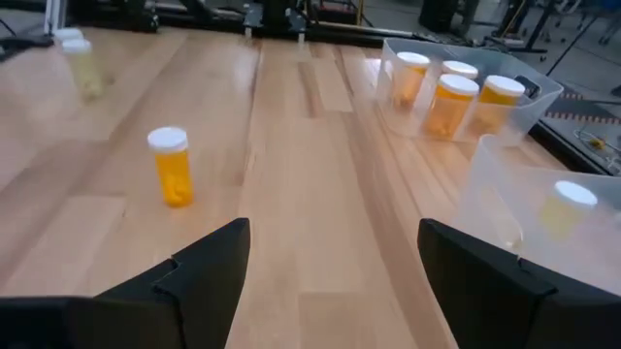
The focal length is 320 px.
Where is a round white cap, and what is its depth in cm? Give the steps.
Pixel: (458, 83)
Opposite edges: (439, 79), (478, 89)
Size in pixels = √((478 - 439)² + (89 - 79)²) = 40 px
True size ≈ 4.6 cm
Distance = focal length · true size / size in pixels = 320 · 4.6 / 40 = 36.8 cm
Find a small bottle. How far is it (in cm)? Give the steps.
Pixel: (167, 139)
Opposite edges: (158, 169), (188, 163)
Size in pixels = √((188 - 158)² + (169 - 163)²) = 31 px
True size ≈ 2.2 cm
Distance = focal length · true size / size in pixels = 320 · 2.2 / 31 = 22.7 cm
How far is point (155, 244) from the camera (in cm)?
22.4
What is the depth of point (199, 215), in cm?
25.0
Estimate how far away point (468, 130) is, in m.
0.39
